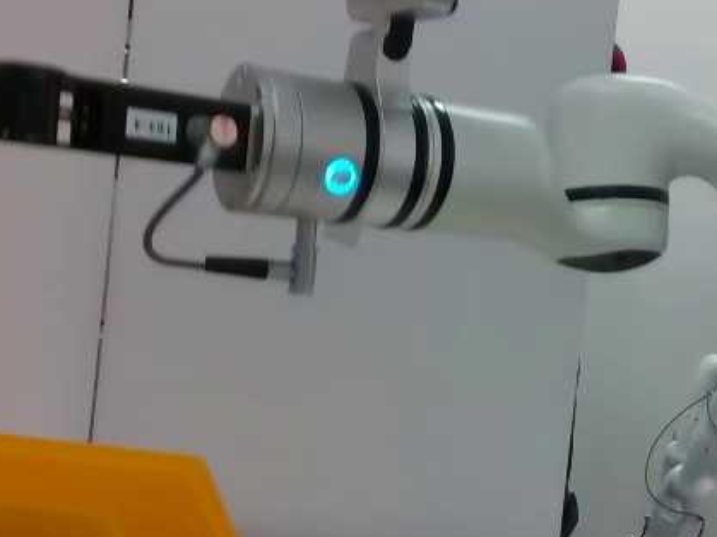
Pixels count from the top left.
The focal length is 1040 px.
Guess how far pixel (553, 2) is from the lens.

0.835 m.

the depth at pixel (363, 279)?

0.856 m.

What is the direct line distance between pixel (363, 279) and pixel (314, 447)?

0.144 m.

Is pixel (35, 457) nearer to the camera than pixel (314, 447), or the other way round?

Pixel (35, 457).

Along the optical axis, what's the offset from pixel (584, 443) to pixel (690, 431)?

-0.521 m.

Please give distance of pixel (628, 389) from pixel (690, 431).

0.501 m.

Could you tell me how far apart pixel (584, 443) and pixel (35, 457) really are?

2.000 m.

